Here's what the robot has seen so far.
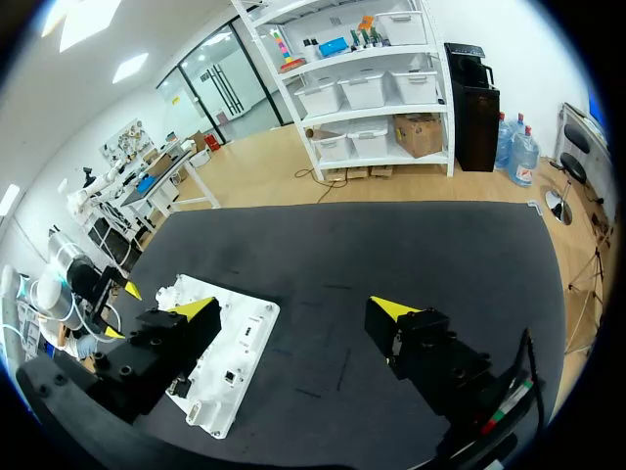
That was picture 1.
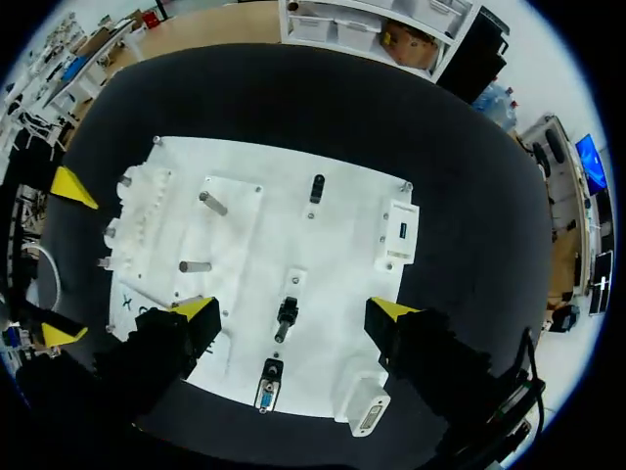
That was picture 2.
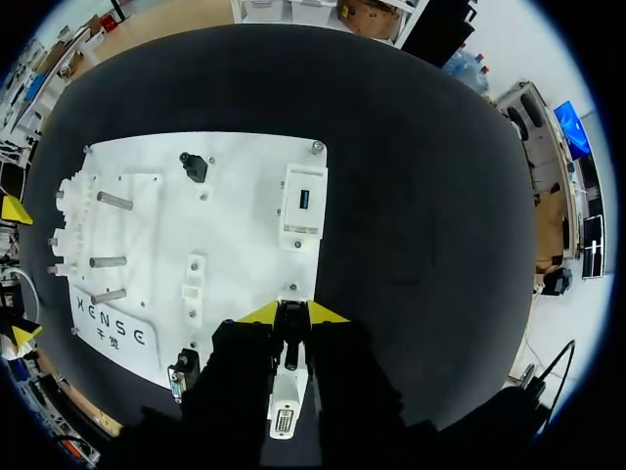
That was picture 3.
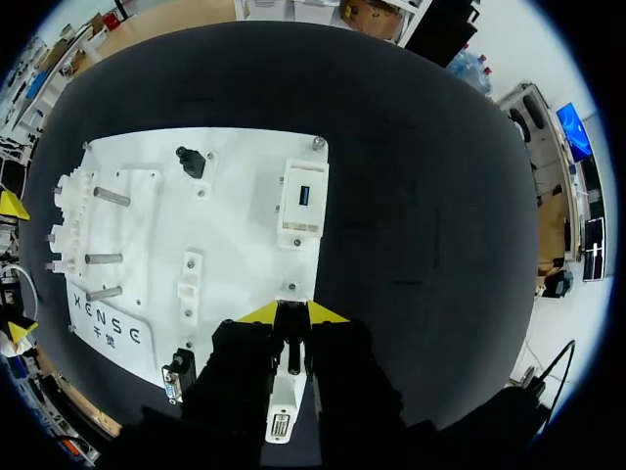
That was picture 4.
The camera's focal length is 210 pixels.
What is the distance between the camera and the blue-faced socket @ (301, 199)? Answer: approx. 0.127m
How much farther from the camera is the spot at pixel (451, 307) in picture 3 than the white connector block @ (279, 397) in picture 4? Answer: 0.070m
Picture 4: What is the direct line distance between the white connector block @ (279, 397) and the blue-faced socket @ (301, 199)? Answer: approx. 0.124m
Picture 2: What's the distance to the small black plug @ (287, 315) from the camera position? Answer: approx. 0.122m
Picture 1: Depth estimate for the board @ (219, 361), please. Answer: approx. 0.262m
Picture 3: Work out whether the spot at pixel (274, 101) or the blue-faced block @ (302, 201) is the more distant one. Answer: the spot at pixel (274, 101)
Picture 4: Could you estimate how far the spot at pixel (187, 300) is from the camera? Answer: approx. 0.135m
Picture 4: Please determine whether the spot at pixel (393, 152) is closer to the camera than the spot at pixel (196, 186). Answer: no
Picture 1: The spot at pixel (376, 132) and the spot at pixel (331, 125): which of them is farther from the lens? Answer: the spot at pixel (331, 125)
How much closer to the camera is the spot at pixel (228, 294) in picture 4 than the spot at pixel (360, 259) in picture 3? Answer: 0.022m
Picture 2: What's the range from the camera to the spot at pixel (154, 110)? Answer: approx. 0.208m
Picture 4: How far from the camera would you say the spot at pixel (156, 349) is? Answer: approx. 0.128m
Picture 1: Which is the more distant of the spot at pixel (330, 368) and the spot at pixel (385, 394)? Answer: the spot at pixel (330, 368)
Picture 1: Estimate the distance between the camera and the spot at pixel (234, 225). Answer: approx. 0.502m
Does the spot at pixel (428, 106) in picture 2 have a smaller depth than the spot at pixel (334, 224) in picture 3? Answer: no
